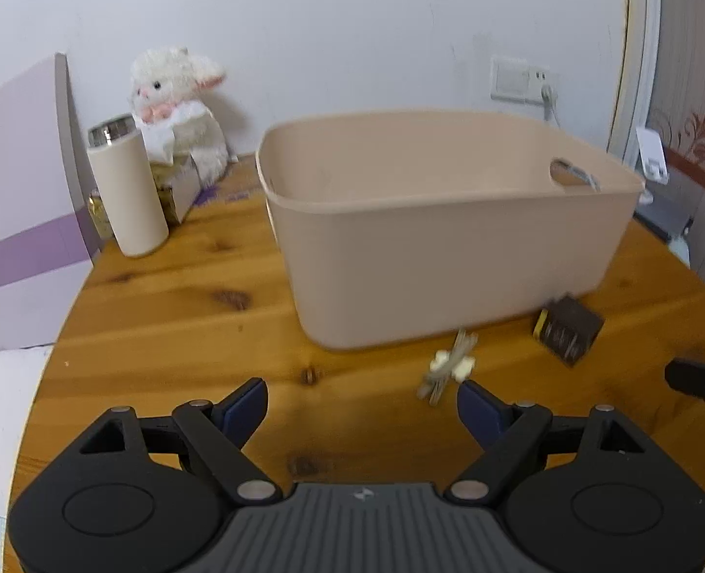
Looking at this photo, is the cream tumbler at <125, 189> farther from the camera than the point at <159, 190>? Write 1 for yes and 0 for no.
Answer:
0
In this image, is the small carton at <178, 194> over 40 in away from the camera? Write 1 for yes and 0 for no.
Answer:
0
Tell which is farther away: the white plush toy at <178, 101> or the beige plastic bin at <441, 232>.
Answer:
the white plush toy
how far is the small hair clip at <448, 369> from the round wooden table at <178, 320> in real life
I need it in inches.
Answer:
8.7 in
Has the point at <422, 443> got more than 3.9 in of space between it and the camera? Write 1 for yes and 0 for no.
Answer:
1
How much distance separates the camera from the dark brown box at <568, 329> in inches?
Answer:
8.7 in
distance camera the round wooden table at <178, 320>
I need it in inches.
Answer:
11.2 in
